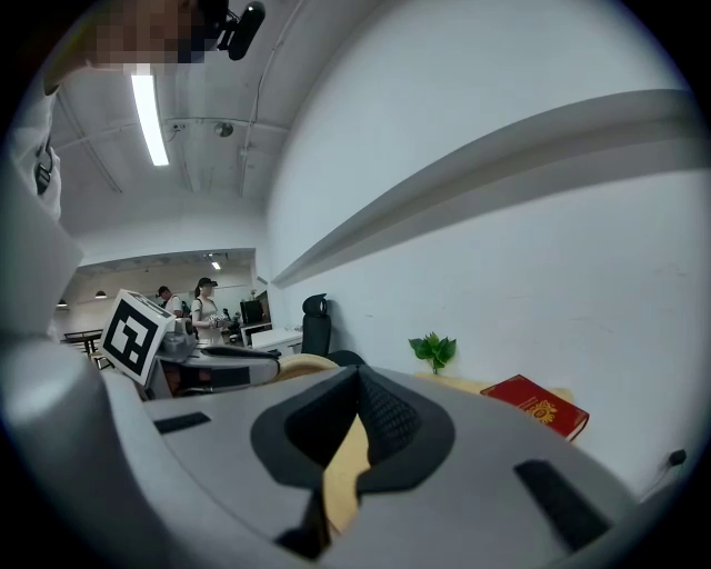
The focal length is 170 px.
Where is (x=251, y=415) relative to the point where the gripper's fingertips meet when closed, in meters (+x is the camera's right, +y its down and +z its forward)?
(-0.032, -0.006, -0.061)

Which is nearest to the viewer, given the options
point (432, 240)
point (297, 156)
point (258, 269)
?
point (432, 240)

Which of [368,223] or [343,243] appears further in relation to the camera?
[343,243]

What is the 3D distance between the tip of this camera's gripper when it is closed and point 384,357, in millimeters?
893

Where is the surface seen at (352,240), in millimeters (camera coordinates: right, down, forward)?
(-35, -281, 1026)

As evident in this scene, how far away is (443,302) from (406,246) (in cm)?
29.5

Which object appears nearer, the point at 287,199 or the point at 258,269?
the point at 287,199

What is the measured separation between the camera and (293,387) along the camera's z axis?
7.1cm

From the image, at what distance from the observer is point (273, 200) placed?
2.169 metres

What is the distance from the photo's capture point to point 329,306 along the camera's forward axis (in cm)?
137.6

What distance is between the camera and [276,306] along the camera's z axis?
9.386 feet

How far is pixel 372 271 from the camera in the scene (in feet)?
3.007

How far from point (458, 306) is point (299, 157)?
1.697m

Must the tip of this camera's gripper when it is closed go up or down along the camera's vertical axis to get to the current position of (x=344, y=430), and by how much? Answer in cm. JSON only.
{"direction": "down", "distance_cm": 3.2}

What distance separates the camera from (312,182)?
1064 millimetres

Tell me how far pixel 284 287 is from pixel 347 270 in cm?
180.5

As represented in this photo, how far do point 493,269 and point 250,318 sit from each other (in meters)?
4.215

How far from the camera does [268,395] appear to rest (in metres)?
0.061

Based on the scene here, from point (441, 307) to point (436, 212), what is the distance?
0.374 meters

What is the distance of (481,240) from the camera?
477mm

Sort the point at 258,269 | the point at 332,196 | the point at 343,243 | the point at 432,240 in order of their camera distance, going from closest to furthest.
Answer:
the point at 432,240 → the point at 332,196 → the point at 343,243 → the point at 258,269

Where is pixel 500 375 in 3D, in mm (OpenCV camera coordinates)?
(502, 317, 443)

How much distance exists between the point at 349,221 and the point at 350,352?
799 millimetres

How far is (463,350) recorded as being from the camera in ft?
1.829

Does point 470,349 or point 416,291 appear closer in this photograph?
point 470,349

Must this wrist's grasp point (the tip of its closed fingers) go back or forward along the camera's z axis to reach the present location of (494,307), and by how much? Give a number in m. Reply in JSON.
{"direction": "forward", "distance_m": 0.357}

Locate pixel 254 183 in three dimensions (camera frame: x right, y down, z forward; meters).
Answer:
(-1.812, -1.782, 2.401)
